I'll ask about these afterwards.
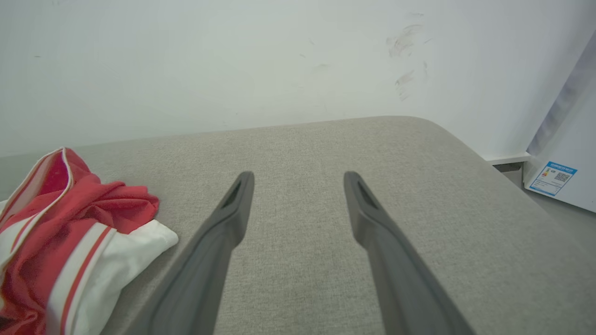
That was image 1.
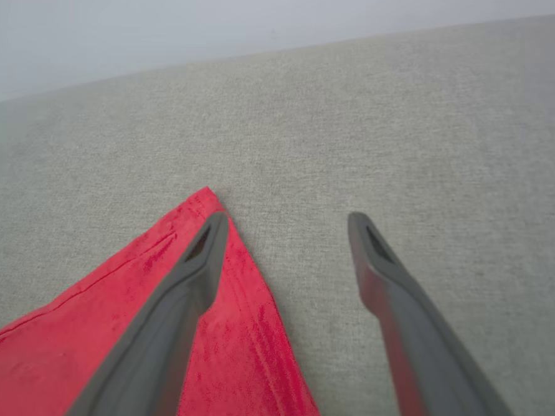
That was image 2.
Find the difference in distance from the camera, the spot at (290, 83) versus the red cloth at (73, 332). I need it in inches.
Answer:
The spot at (290, 83) sits 3.8 inches further back.
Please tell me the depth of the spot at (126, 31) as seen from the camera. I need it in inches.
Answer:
19.3 inches or so.
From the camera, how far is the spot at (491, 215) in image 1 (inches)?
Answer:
Somewhere near 9.5 inches.
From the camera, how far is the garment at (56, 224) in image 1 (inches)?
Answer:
Close to 6.3 inches.
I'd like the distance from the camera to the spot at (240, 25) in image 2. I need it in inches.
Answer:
Estimated at 18.0 inches.
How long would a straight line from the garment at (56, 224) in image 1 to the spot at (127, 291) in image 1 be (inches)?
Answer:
3.1 inches
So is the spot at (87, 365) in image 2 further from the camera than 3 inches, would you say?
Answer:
Yes.
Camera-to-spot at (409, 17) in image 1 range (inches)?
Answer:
The depth is 19.1 inches.
